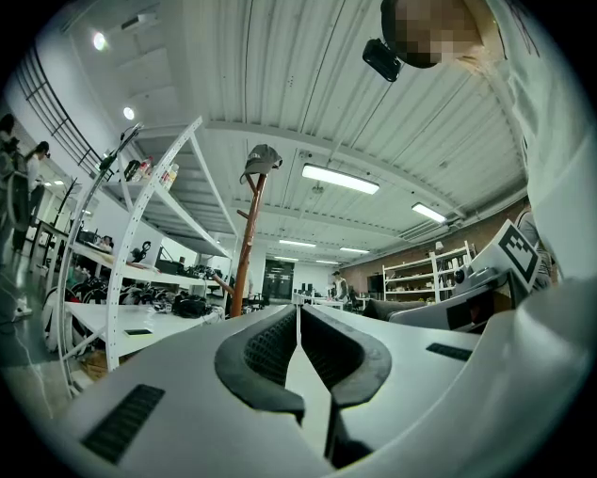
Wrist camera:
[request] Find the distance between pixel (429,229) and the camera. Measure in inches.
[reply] The depth is 125.9 in.
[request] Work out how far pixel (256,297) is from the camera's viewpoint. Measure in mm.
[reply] It's roughly 4855 mm from the lens.
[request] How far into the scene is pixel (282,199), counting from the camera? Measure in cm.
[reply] It's 306.9 cm away.
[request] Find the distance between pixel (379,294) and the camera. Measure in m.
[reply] Depth: 4.546 m.
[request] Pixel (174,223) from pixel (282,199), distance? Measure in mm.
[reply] My estimate is 2333 mm.
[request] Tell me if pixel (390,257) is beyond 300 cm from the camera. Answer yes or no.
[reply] Yes
